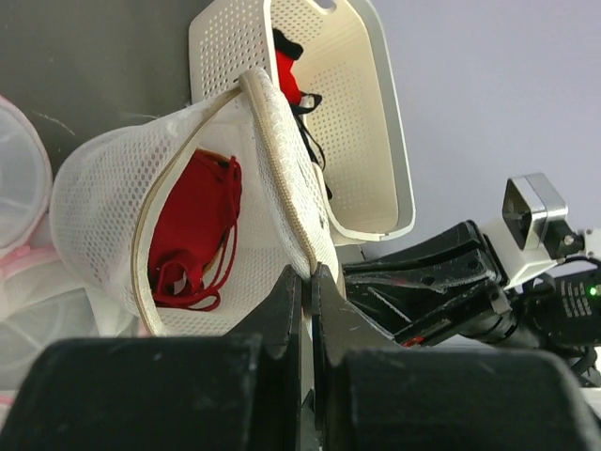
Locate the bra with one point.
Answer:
(192, 230)

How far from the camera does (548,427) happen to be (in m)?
0.03

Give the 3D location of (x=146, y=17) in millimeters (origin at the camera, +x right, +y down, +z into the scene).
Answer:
(-202, -266, 463)

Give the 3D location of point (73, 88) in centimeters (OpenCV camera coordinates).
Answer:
(-24.1, -14.3, 37.8)

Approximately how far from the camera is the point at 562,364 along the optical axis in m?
0.03

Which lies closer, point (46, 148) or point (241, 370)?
point (241, 370)

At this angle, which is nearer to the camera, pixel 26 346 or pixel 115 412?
pixel 115 412

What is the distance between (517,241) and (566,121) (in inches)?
18.66

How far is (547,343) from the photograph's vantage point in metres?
0.29

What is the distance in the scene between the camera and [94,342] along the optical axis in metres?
0.03

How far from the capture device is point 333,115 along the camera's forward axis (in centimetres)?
65.4

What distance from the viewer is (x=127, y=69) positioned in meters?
0.43

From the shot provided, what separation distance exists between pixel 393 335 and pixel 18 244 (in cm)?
31.7

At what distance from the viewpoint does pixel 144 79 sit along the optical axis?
44.7cm

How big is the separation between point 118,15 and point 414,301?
0.46 metres

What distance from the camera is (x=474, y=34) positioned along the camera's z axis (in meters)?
0.60

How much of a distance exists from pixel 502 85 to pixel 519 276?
1.587ft

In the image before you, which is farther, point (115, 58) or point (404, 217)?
point (404, 217)
